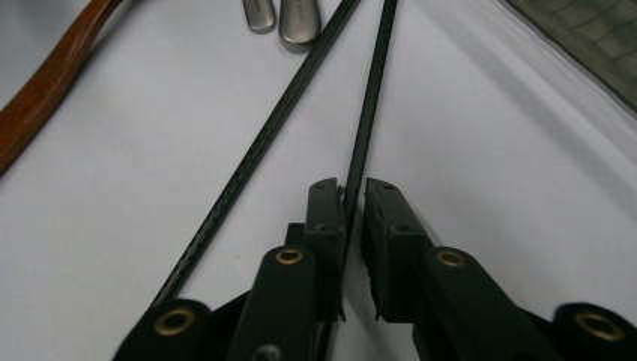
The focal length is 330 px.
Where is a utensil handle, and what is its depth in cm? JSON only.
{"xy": [24, 115], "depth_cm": 12.8}
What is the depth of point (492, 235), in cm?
10.7
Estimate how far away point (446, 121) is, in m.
0.122
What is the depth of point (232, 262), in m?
0.110
